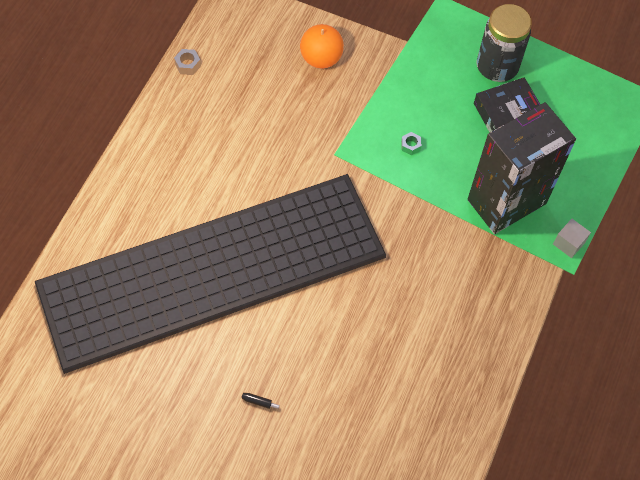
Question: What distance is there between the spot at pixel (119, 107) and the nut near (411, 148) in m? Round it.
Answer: ~1.1 m

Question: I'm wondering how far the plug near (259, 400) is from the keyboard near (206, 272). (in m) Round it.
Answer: ~0.2 m

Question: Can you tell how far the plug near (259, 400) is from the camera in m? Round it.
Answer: ~1.3 m

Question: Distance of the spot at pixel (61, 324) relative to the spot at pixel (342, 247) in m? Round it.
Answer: ~0.4 m

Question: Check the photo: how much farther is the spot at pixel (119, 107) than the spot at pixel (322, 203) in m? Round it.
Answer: ~1.0 m

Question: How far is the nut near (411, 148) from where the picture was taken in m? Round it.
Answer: ~1.5 m

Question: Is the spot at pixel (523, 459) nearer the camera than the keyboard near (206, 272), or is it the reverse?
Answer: the keyboard near (206, 272)

